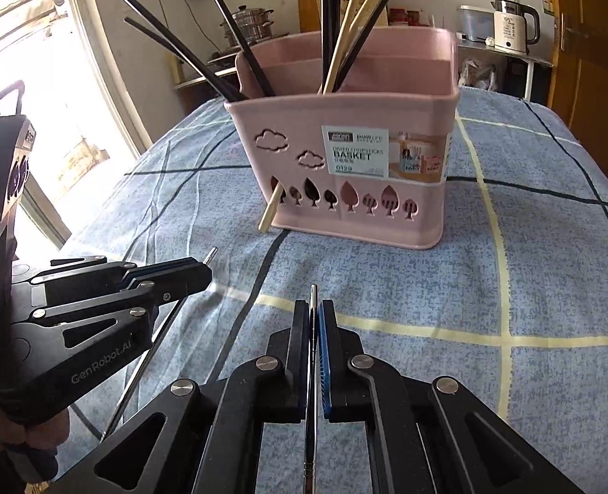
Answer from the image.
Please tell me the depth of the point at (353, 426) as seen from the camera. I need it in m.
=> 0.116
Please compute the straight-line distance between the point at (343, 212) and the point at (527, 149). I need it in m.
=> 0.258
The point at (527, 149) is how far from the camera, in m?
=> 0.228
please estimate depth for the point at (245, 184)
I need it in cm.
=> 27.7
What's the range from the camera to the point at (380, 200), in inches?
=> 6.8
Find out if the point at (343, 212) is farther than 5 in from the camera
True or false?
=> true
